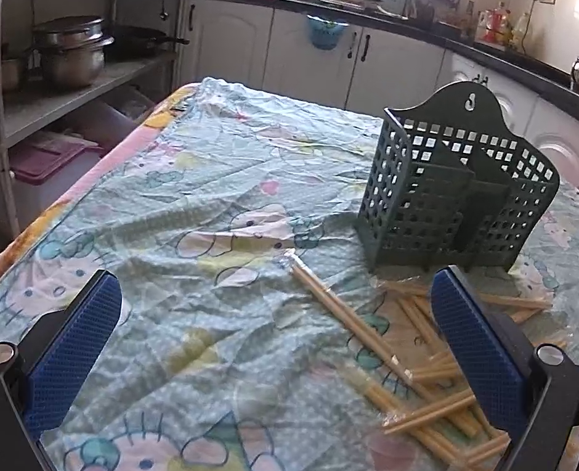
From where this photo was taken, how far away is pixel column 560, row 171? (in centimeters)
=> 74.6 centimeters
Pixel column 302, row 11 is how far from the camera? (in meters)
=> 1.451 meters
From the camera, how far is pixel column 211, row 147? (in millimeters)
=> 456 millimeters
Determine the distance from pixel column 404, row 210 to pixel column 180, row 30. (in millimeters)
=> 1612 millimeters
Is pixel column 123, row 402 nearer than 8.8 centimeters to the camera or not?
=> no
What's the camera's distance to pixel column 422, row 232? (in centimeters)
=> 31.5 centimeters
